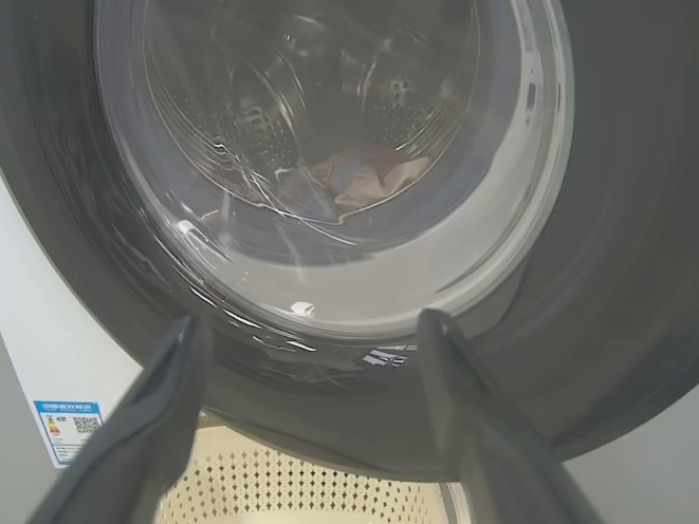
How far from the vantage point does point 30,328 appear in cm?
46.6

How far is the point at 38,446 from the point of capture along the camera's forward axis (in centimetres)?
61.3

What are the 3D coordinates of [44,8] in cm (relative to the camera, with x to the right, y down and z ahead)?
(-19.4, -16.1, 30.8)

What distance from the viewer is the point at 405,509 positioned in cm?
53.5

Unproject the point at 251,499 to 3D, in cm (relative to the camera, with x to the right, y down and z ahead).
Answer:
(-10.5, 25.5, 55.6)

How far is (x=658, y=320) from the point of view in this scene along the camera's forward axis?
0.792 ft

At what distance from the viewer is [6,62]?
1.010ft

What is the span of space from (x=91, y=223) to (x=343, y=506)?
0.40 m

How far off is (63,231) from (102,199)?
0.135ft

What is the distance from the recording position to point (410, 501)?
52.7 cm

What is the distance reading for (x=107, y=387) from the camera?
1.676 ft

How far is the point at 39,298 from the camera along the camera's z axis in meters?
0.45

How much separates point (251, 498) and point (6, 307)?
312 millimetres

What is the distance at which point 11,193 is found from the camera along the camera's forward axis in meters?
0.37

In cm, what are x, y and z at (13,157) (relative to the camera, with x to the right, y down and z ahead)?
(-23.3, -7.2, 34.0)

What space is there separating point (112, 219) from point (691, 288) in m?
0.37
